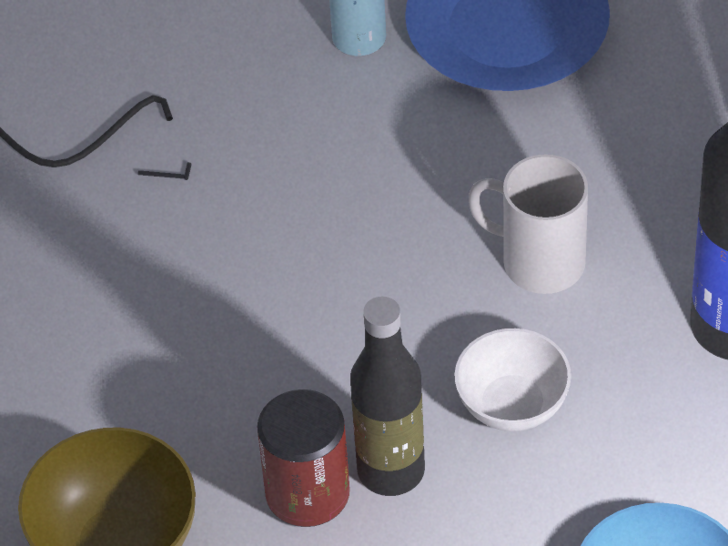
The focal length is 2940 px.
Operator: Calculate the distance from the mug located at (540, 222) to the bottle located at (387, 405).
Robot: 0.26m.
Operator: Tell me the distance from the viewpoint to the mug located at (540, 222).
Robot: 2.61m.
Operator: What's the range from the camera to the bottle located at (387, 405)?
Robot: 2.46m.
Operator: distance from camera to the hex key located at (168, 175)?
Robot: 2.79m.
Operator: How far away does the point at (353, 378) sit from the point where this was shot?
Robot: 2.47m.
Operator: What's the depth to the point at (609, 361)?
Robot: 2.65m.
